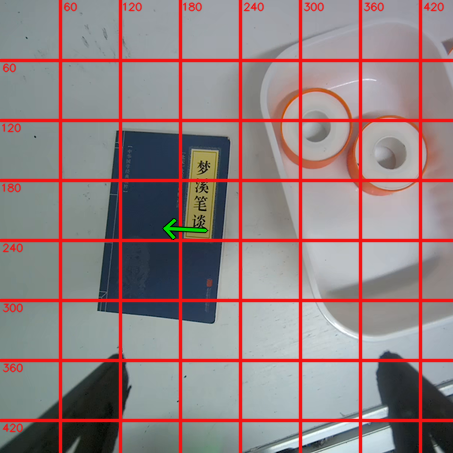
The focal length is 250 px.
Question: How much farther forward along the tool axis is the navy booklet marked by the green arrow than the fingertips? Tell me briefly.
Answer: Roughly 17.7 cm ahead of the tips.

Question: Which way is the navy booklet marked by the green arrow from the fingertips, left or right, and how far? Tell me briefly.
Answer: Just about 10.1 cm to the left.

